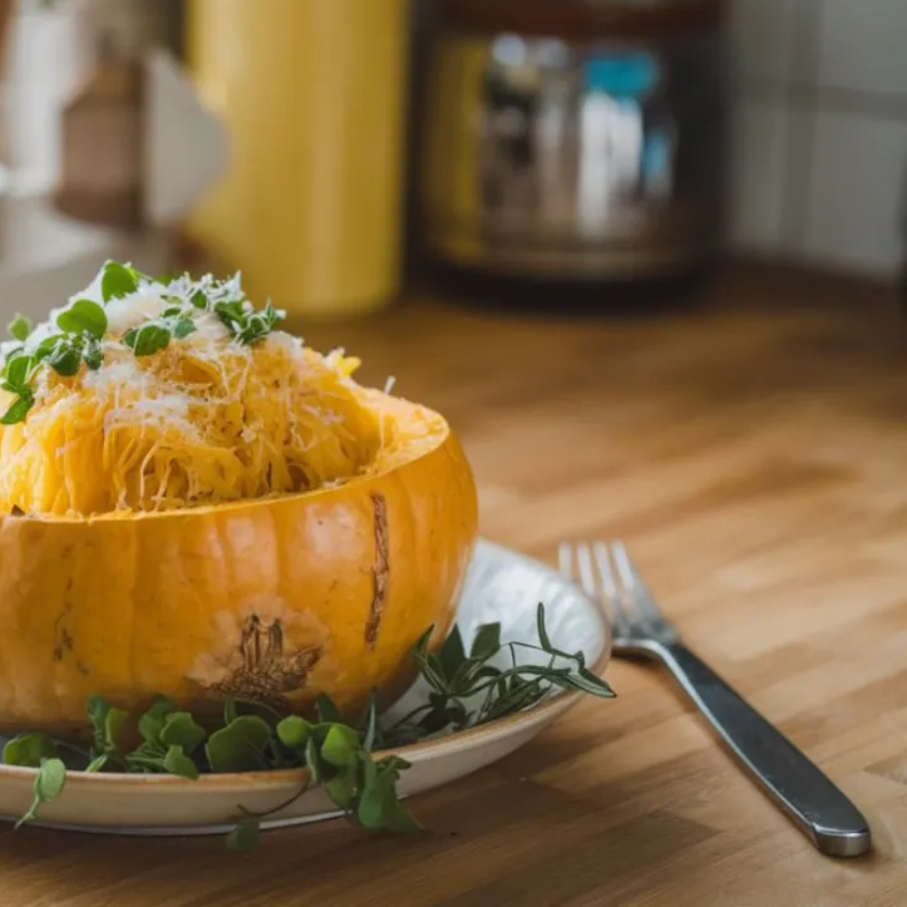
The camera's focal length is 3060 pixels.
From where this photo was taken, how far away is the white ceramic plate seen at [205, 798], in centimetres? 82
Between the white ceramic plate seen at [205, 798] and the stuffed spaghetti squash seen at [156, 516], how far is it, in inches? 3
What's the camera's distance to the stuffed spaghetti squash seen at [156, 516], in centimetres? 83
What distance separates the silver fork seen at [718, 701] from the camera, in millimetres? 935
